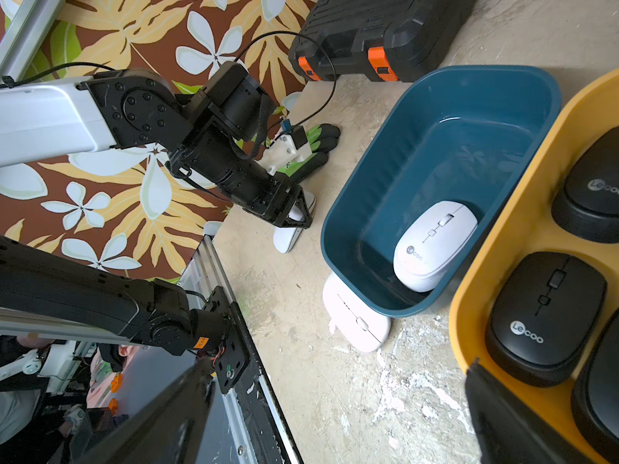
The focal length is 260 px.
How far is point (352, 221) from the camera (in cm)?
34.2
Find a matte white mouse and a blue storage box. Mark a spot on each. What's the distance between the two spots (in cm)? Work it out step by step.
Matte white mouse: at (438, 234), depth ≈ 26.4 cm
Blue storage box: at (459, 137), depth ≈ 31.5 cm
Difference across the image ≈ 11.8 cm
Depth difference = 31.5 - 26.4 = 5.1 cm
Total distance = √(difference across the image² + depth difference²) = √(11.8² + 5.1²) = 12.9 cm
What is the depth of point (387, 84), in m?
0.446
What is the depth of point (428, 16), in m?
0.332
